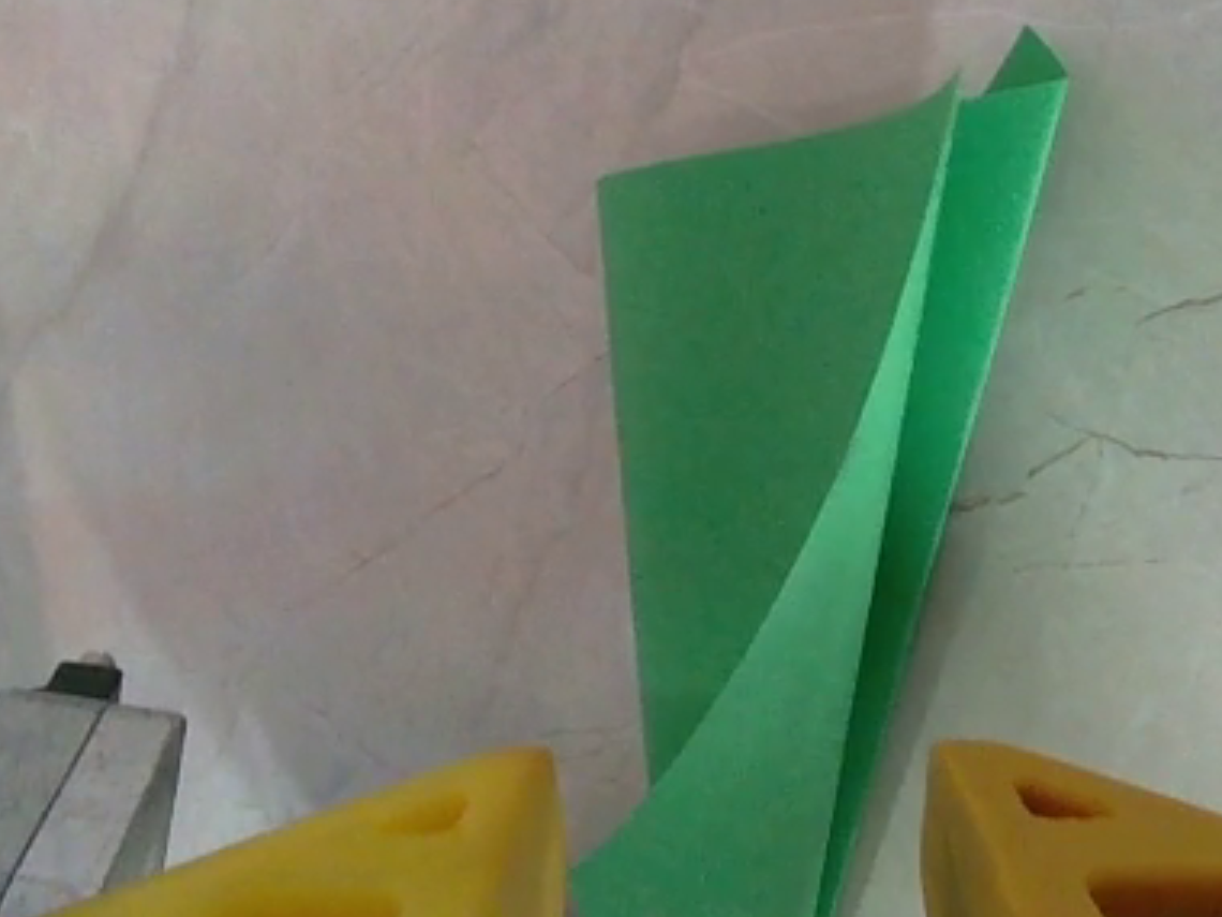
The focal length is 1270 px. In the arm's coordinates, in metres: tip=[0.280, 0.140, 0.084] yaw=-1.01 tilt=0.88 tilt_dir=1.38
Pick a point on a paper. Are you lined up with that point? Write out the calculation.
Paper: pixel (808, 294)
Going straight down, the gripper lands at: (1163, 678)
Error right in the image ≈ -0.042 m
Error up in the image ≈ 0.049 m
Image right, in the arm's axes = (cos(yaw), sin(yaw)) = (cos(-1.01), sin(-1.01)) = (0.532, -0.847)
Image up, in the arm's axes = (-sin(yaw), cos(yaw)) = (0.847, 0.532)
Move = error right × image right + error up × image up = -0.042 × (0.532, -0.847) + 0.049 × (0.847, 0.532) = (0.019, 0.062) m
Goal = tip + move = (0.280, 0.140) + (0.019, 0.062) = (0.299, 0.202) m
Distance to move = √(0.019² + 0.062²) = 0.065 m
Lined up (within 0.02 m)? 0.065 ≥ 0.02, so no
